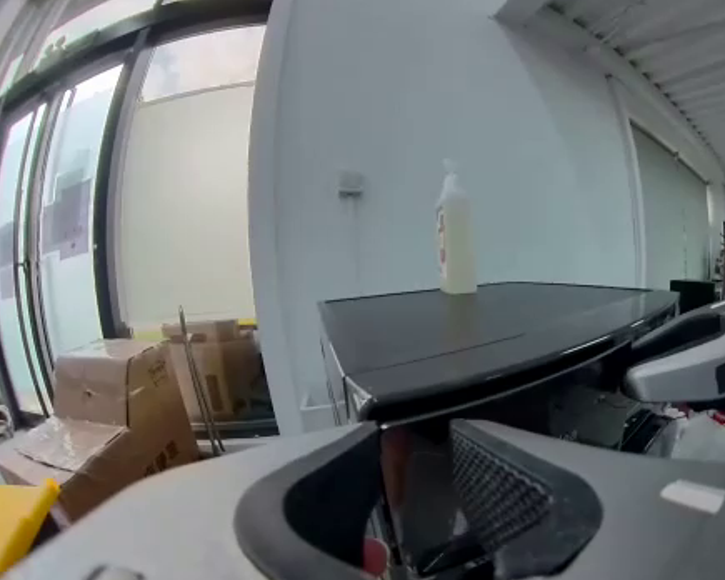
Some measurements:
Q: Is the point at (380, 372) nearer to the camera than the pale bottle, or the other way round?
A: That would be the point at (380, 372).
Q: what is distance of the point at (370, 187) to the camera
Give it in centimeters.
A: I'd estimate 90.4cm.
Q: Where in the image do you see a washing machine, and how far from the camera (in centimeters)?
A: I don't see a washing machine.
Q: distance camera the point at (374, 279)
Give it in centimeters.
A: I'd estimate 92.3cm.
